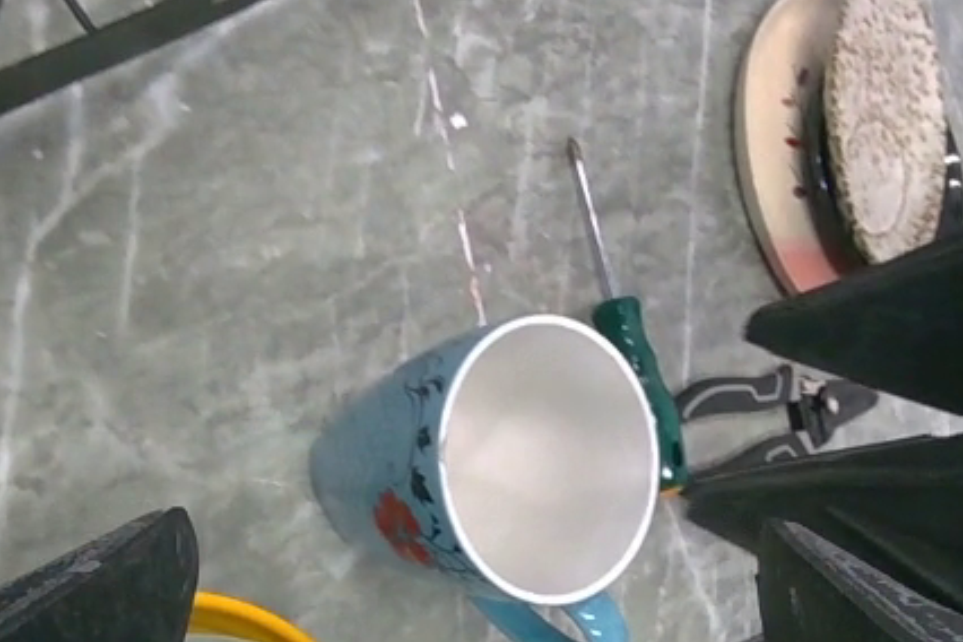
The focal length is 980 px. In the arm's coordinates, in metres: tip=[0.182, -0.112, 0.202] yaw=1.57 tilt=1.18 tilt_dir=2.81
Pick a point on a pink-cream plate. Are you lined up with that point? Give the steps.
Pink-cream plate: pixel (778, 111)
Spot straight below the gripper: (109, 561)
Gap right in the image ≈ 0.318 m
Gap up in the image ≈ 0.246 m
Image right, in the arm's axes = (cos(yaw), sin(yaw)) = (cos(1.57), sin(1.57)) = (0.001, 1.000)
Image up, in the arm's axes = (-sin(yaw), cos(yaw)) = (-1.000, 0.001)
Move = gap right · image right + gap up · image up = 0.318 · (0.001, 1.000) + 0.246 · (-1.000, 0.001) = (-0.246, 0.318) m
Goal = tip + move = (0.182, -0.112) + (-0.246, 0.318) = (-0.064, 0.206) m
Distance to move = √((-0.246)² + 0.318²) = 0.402 m
Lined up (within 0.02 m)? 0.402 ≥ 0.02, so no
